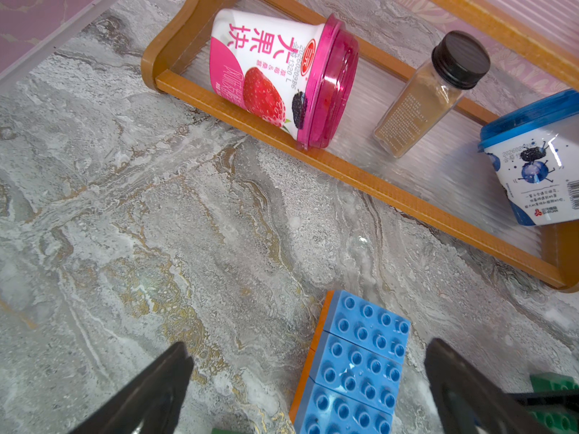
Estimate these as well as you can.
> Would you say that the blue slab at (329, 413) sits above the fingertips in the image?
no
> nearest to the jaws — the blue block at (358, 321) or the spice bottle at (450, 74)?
blue block
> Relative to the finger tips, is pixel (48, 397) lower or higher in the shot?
lower
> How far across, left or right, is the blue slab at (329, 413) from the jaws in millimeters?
14 right
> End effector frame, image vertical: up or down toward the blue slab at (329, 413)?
down
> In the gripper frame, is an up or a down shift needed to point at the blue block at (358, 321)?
down
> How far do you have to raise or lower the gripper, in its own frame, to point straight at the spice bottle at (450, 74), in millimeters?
93 up
